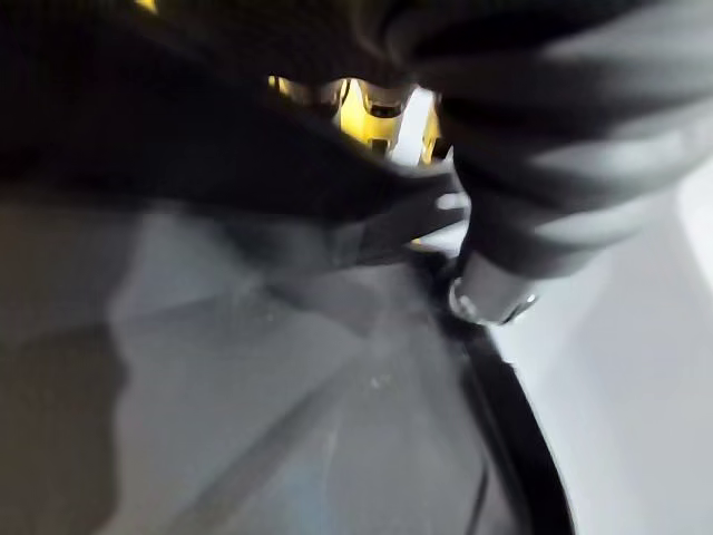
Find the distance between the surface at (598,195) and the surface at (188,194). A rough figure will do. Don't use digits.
Twelve centimetres

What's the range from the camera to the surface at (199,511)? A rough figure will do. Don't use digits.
Ten centimetres

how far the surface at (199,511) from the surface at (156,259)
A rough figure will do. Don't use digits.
Eight centimetres

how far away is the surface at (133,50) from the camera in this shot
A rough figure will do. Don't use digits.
Seven centimetres

